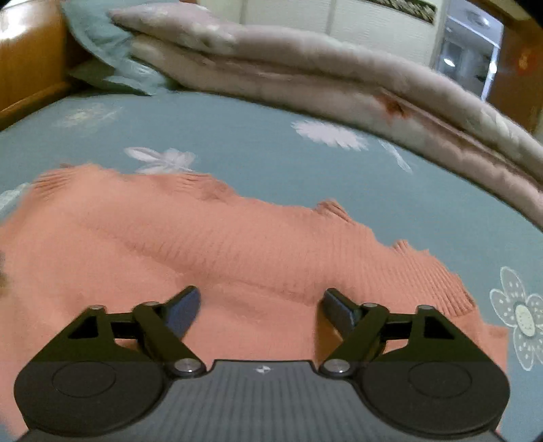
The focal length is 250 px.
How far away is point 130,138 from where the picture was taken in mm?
381

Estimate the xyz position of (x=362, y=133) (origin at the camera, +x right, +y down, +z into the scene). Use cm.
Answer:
(21.5, -22.0, 49.4)

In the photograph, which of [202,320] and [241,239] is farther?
[241,239]

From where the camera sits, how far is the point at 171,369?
2.16 inches

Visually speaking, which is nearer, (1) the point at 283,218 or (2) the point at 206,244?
(2) the point at 206,244

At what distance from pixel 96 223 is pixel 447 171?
24.21 inches

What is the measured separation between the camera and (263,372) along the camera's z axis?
0.179 ft

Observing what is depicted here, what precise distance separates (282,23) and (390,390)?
2.287 meters

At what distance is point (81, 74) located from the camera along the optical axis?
1.795 ft

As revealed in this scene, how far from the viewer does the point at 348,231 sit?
21.6cm

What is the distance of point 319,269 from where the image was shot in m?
0.175

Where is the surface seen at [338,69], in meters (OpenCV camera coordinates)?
(0.158, -0.349, 0.439)

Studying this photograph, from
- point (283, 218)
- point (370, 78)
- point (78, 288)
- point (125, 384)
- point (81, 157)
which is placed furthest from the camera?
point (370, 78)

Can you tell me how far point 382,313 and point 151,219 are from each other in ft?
0.608

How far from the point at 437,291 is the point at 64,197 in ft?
1.228

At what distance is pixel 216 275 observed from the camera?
0.543 ft

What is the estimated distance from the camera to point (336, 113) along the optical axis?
491 millimetres

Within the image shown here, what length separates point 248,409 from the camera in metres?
0.042

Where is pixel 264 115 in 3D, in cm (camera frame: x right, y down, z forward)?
(0.0, -25.4, 50.4)

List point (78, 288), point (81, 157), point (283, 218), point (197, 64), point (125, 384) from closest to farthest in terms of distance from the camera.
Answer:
point (125, 384)
point (78, 288)
point (283, 218)
point (81, 157)
point (197, 64)

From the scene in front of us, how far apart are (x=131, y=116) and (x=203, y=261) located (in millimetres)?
483

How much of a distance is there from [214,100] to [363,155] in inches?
15.63
